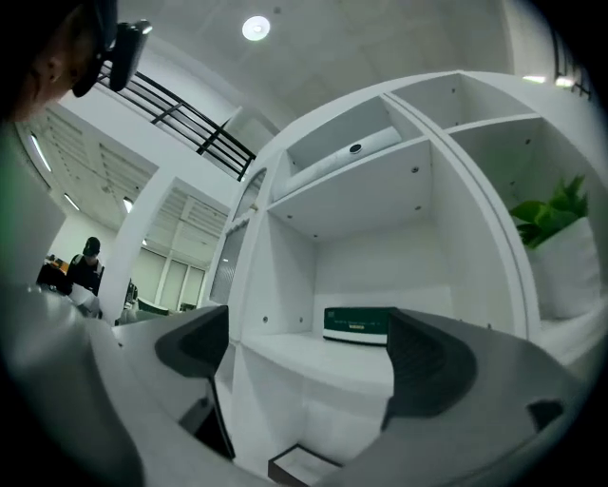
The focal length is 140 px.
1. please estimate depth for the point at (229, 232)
49.3 centimetres.
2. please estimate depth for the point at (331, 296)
42.1 centimetres.
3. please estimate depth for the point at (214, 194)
159.2 centimetres.
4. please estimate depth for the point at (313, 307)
44.1 centimetres.
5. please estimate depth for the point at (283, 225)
41.9 centimetres.
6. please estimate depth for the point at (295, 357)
17.6 centimetres.
